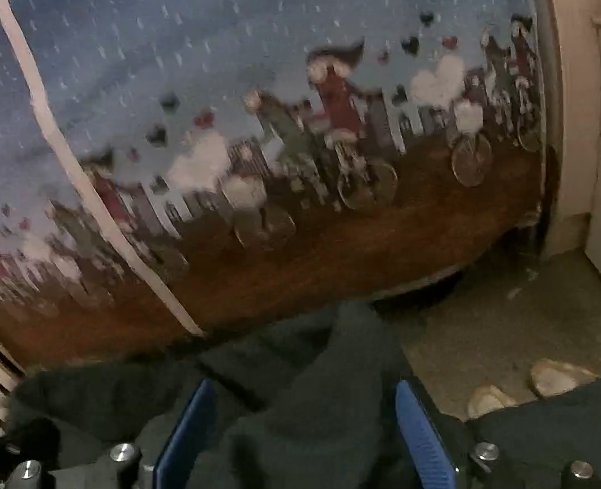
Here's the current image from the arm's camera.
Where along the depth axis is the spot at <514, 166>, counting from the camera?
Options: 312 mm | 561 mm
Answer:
561 mm
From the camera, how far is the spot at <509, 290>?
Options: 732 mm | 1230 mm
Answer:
732 mm
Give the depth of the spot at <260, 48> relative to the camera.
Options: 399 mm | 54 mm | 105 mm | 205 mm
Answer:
399 mm
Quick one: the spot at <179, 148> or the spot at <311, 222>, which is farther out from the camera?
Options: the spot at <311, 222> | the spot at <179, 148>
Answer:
the spot at <311, 222>
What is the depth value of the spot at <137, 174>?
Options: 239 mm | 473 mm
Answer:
473 mm
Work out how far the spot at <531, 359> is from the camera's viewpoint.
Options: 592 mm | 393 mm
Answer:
592 mm
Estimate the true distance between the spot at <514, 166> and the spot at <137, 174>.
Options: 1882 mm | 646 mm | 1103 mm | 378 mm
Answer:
646 mm
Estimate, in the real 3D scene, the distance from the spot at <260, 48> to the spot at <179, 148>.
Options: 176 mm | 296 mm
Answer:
176 mm
